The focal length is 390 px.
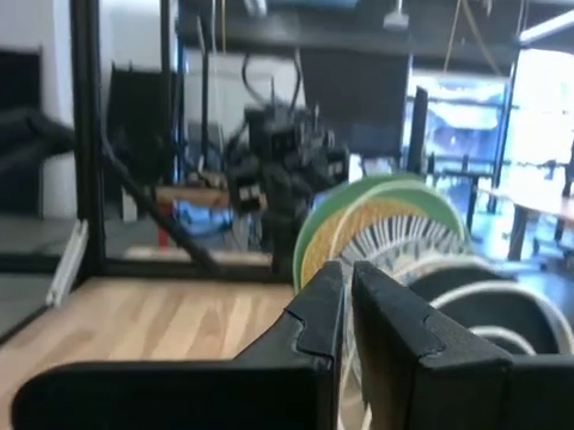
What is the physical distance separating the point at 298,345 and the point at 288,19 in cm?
465.0

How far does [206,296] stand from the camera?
691mm

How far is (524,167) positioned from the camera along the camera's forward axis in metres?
4.013

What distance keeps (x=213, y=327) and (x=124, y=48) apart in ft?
14.641

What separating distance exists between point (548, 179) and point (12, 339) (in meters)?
4.734

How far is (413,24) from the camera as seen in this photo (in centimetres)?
404.2

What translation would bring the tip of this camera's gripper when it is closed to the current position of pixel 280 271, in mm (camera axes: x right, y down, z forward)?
(-31, 91, 644)

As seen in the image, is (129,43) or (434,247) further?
(129,43)

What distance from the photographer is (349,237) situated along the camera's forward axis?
47.6 centimetres

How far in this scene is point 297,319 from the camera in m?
0.070

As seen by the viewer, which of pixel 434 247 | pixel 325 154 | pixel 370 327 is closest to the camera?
pixel 370 327

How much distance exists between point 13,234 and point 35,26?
1.932 metres

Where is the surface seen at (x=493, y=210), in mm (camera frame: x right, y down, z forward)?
(2325, -47, 4169)

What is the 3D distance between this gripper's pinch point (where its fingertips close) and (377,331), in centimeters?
3.2

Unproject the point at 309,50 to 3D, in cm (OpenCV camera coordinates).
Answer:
(24.2, -174.7, 408.5)

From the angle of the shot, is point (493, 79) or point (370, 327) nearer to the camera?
point (370, 327)

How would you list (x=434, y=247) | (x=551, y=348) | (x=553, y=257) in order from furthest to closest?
(x=553, y=257), (x=434, y=247), (x=551, y=348)

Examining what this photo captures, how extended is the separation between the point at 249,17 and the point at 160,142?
7.005ft

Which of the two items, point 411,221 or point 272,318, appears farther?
point 272,318

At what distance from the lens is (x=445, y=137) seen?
4200mm

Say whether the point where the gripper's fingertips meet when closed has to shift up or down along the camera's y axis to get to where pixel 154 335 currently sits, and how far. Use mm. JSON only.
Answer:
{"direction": "down", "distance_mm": 151}

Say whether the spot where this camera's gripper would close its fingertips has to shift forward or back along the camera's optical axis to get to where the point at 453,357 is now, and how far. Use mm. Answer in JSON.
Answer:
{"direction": "back", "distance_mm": 53}

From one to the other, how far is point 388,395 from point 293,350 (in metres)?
0.025

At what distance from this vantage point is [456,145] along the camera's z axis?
4.184 metres

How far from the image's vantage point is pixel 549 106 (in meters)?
3.868

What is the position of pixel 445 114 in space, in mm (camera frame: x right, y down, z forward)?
(1770, -1129, 4168)

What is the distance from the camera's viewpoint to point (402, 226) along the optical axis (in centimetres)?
47.5
